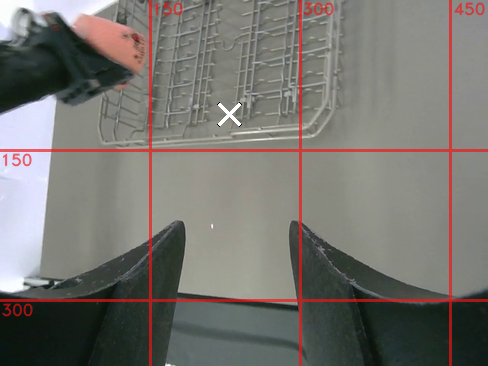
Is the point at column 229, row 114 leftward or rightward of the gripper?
Left.
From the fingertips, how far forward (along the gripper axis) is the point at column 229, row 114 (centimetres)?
36.1 centimeters.
